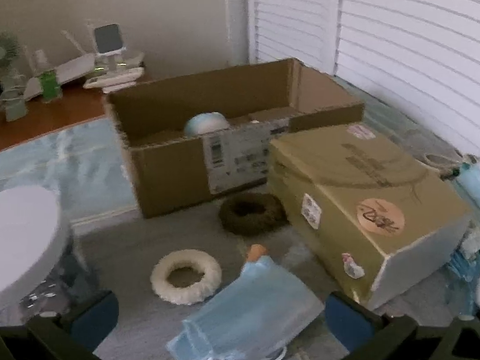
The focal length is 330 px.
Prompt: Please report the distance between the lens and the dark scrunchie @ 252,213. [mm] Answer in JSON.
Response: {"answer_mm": 261}

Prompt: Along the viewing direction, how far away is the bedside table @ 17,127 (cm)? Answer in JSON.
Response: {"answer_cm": 57.2}

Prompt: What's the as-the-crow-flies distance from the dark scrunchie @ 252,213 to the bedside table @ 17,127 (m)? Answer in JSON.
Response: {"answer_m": 0.576}

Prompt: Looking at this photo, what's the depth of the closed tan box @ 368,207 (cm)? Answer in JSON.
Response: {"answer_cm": 17.7}

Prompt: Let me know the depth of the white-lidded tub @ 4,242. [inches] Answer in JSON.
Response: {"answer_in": 6.3}

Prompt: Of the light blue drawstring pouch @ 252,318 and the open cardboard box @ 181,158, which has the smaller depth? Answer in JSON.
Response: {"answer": "light blue drawstring pouch"}

